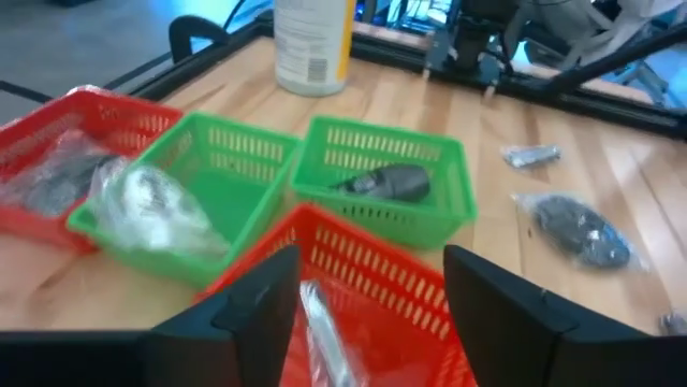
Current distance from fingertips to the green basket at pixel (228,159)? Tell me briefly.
Approximately 27.4 centimeters.
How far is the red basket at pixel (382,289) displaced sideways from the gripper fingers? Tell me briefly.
1.7 centimeters right or so.
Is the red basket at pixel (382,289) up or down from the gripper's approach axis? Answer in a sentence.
It's down in the gripper's frame.
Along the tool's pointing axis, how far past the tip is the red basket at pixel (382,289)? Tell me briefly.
About 12.4 centimeters along the axis.
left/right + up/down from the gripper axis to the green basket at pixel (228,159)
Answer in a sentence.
Move 12.8 centimeters left and 2.8 centimeters down.
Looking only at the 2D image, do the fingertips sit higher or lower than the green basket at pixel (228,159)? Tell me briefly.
The fingertips are lower in the 2D image.
